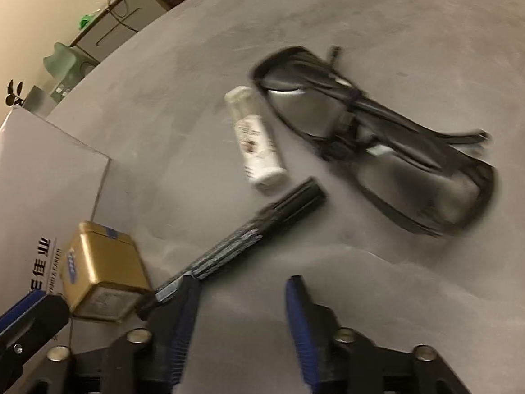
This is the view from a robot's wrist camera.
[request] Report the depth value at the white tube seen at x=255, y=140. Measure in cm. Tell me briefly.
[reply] From the viewpoint of this photo, the white tube seen at x=255, y=140 is 15.2 cm away.
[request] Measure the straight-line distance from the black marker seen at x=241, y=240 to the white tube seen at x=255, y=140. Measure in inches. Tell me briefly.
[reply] Straight-line distance, the black marker seen at x=241, y=240 to the white tube seen at x=255, y=140: 2.2 in.
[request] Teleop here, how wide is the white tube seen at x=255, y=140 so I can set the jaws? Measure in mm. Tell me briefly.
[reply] The estimated width of the white tube seen at x=255, y=140 is 20 mm.
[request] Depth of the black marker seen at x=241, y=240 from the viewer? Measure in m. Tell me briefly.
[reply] The black marker seen at x=241, y=240 is at a depth of 0.137 m.
